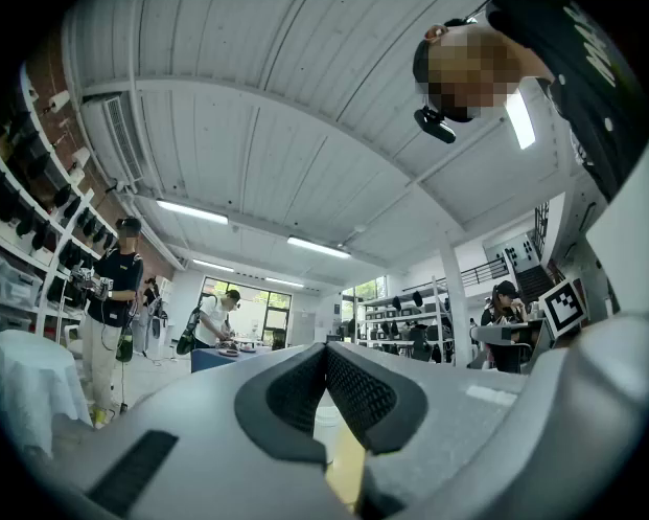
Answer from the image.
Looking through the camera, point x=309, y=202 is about two hundred thirty-one centimetres away.
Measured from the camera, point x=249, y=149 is one hundred fifty-three centimetres away.
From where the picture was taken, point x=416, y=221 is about two hundred forty-five centimetres away.
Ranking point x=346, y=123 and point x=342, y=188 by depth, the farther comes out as point x=342, y=188.
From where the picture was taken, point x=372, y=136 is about one hundred thirty-six centimetres away.
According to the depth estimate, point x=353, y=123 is one hundred twenty-seven centimetres from the camera.
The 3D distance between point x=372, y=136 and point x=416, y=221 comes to one hundred sixty-five centimetres.
